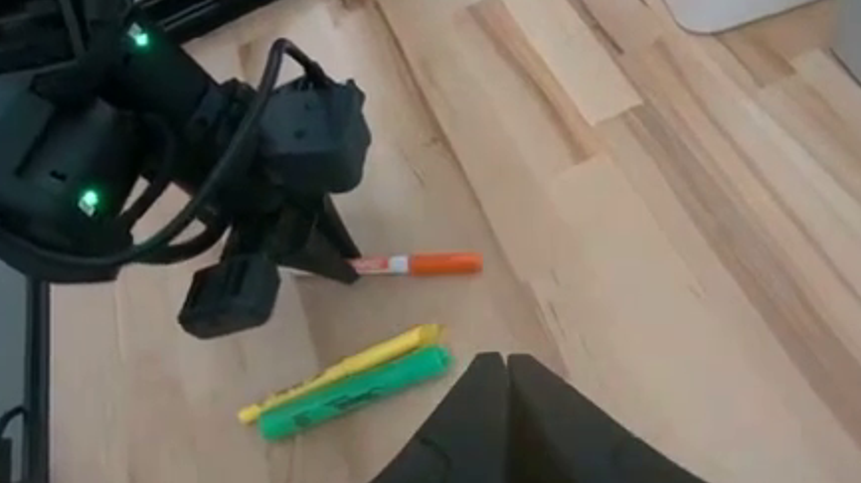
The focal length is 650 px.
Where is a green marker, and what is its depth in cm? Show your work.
Pixel: (378, 384)
Endpoints: (261, 430), (448, 355)
Apparent size = √((448 − 261)² + (430 − 355)²) = 201 px
Physical size ≈ 11.9 cm
Distance from the camera = focal length × physical size ÷ apparent size = 650 × 11.9 ÷ 201 = 38.5 cm
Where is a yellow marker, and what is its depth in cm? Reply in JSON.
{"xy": [422, 336], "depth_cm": 39.2}
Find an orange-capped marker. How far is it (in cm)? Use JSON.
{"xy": [422, 265], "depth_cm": 41.9}
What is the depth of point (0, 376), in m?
0.474
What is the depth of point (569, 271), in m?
0.399
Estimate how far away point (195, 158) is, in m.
0.340
